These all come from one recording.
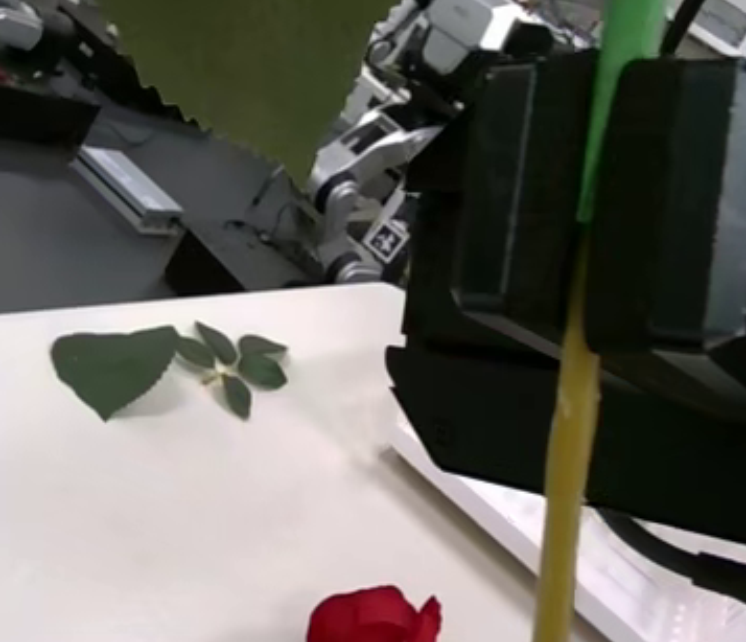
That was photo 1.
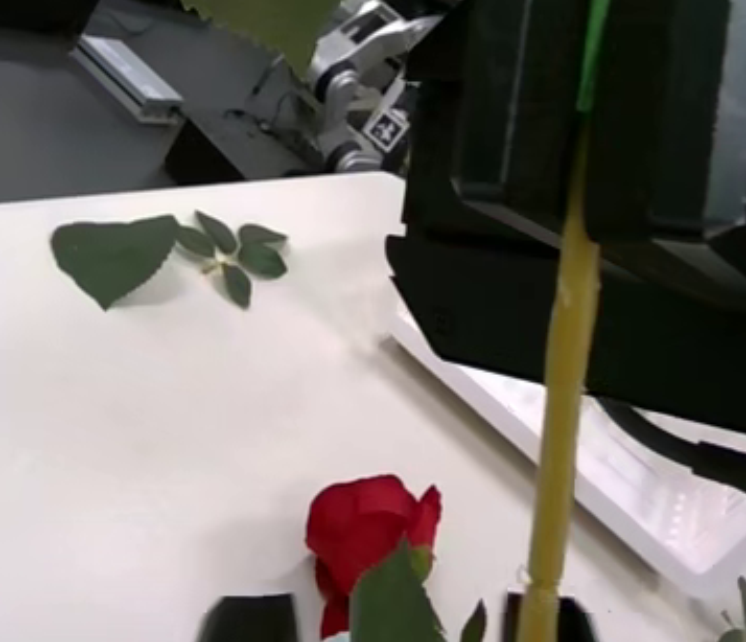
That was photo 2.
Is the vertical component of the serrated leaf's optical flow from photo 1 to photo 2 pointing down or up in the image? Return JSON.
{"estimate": "up"}

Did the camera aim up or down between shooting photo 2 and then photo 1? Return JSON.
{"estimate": "up"}

